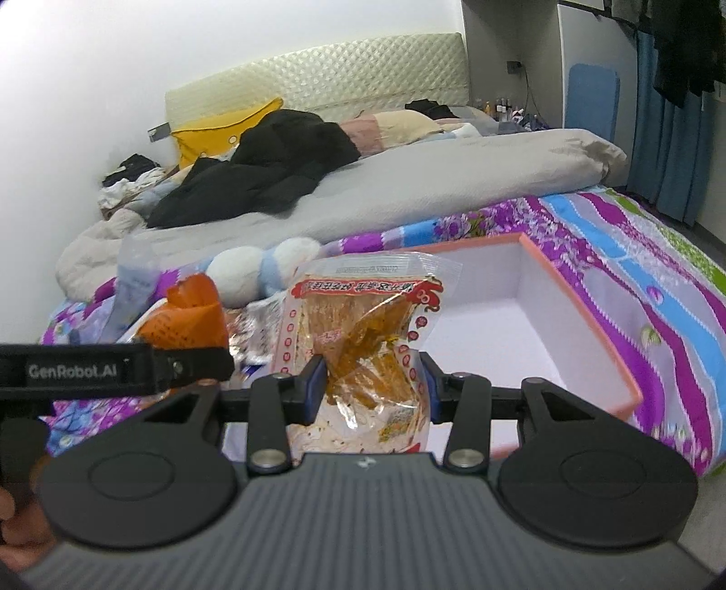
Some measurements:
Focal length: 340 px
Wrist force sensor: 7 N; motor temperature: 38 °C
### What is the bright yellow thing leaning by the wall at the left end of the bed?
It looks like a yellow cushion or pillow.

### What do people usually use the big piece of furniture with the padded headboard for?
It's a bed, normally used for sleeping and resting.

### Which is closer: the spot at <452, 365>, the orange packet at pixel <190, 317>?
the orange packet at pixel <190, 317>

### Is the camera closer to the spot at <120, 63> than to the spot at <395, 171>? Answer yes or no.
no

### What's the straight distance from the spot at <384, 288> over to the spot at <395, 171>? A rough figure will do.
76 cm

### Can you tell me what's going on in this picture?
A black gripper holds a clear plastic packet with red print in front of an open white box and a bed piled with bedding and clothes.

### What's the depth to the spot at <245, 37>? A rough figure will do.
147 cm

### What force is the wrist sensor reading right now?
7 N

